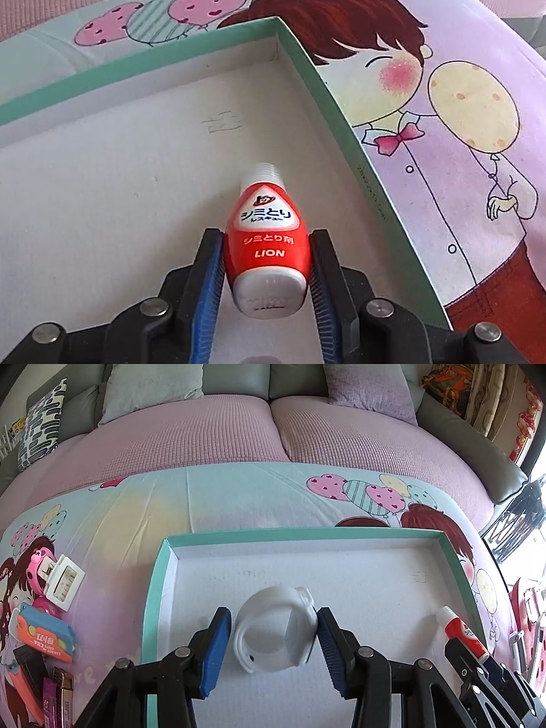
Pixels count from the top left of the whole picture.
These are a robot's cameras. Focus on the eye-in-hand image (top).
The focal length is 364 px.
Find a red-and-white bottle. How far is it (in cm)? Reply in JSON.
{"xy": [268, 248], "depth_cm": 10.4}
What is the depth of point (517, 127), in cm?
16.9
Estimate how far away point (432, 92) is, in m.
0.189
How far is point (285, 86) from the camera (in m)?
0.204
